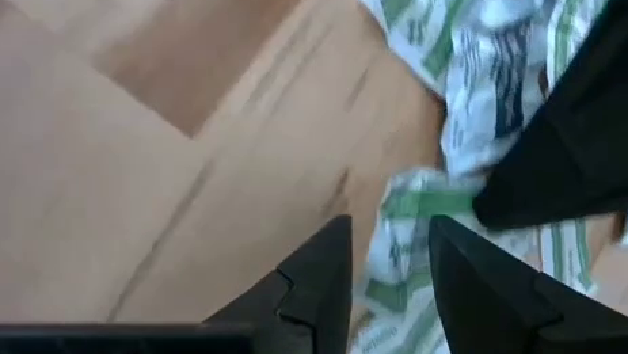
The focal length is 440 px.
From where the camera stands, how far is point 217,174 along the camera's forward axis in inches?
3.42

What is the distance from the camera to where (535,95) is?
5.45 inches

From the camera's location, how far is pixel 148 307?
86 millimetres

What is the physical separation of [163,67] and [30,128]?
0.071 feet

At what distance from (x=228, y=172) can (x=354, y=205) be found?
3.5 centimetres

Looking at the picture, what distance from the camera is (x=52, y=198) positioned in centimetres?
7.3

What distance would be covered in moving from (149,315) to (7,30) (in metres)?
0.053

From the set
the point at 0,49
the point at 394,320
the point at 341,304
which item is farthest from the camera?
the point at 394,320

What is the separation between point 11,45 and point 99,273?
0.039 meters

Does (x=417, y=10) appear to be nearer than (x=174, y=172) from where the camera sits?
No

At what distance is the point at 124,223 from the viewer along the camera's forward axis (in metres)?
0.080

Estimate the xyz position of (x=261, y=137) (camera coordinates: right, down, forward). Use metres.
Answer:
(-0.011, -0.008, 0.090)

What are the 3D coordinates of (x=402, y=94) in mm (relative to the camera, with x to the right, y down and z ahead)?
(22, -21, 108)

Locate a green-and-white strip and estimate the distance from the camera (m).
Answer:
[408, 198], 0.119 m

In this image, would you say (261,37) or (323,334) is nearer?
(323,334)

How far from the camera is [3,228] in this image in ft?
0.230

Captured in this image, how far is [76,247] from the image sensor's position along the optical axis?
76 mm

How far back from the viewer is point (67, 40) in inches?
2.68
